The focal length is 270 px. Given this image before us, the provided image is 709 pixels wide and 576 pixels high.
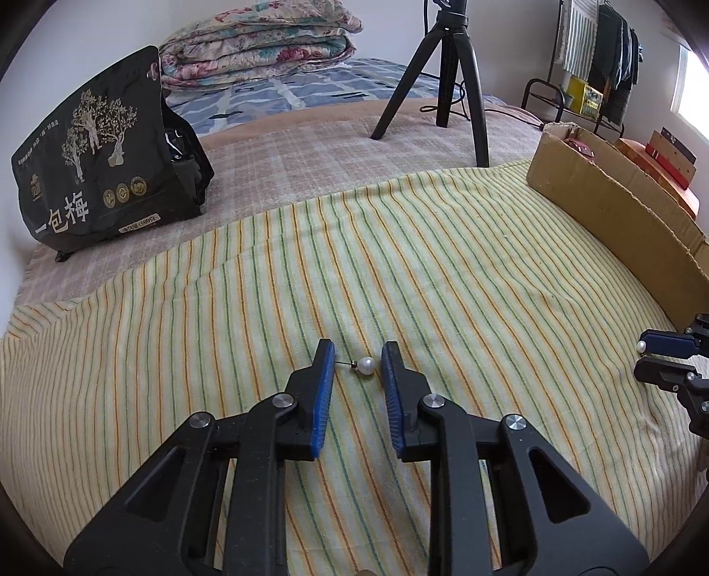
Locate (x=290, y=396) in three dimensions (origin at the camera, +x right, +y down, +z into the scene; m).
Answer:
(-0.021, 0.037, 0.080)

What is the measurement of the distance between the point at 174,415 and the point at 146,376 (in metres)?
0.031

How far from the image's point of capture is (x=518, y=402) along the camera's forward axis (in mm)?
103

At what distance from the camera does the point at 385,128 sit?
0.288m

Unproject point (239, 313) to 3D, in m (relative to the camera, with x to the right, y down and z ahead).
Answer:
(-0.061, 0.018, 0.135)

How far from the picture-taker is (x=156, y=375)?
0.109 metres

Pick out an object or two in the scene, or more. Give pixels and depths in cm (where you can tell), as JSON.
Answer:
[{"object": "pearl stud earring", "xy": [366, 366], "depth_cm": 11.7}, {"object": "black bag", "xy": [98, 164]}, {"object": "striped cloth", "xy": [399, 266], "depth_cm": 15.6}]

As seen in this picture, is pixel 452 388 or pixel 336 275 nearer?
pixel 452 388

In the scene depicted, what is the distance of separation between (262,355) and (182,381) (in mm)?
46

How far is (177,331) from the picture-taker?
0.413ft

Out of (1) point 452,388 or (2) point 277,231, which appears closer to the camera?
(1) point 452,388

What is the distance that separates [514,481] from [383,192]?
19.4cm

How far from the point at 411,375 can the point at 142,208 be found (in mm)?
227

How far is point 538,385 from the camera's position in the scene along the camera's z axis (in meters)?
0.107

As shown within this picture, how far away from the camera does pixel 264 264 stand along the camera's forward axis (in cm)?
15.6

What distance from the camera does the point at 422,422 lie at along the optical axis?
72mm

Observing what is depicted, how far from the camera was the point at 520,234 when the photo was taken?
177mm

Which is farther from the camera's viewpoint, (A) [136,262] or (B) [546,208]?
(B) [546,208]
